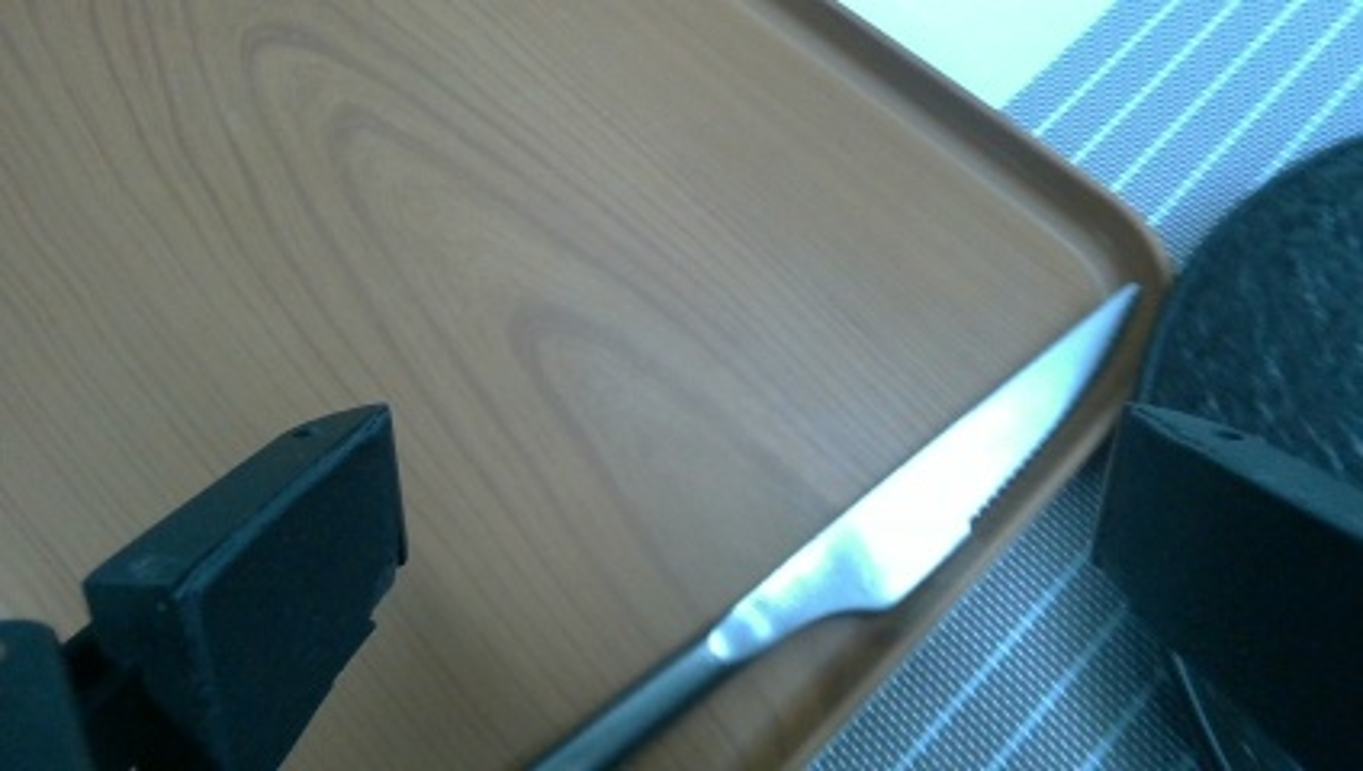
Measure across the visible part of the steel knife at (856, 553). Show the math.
Physical size ≈ 2.1 cm
Endpoints: (833, 524), (896, 601)
Size in the image = √((896 − 833)² + (601 − 524)²) = 99 px
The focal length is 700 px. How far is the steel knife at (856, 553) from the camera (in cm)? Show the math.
Depth = focal length × physical size / size in the image = 700 × 2.1 / 99 = 14.8 cm
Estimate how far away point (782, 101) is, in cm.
19.8
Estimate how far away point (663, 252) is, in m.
0.183
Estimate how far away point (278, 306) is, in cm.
18.2
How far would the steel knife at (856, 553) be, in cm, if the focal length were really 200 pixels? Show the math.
Depth = focal length × physical size / size in the image = 200 × 2.1 / 99 = 4.2 cm
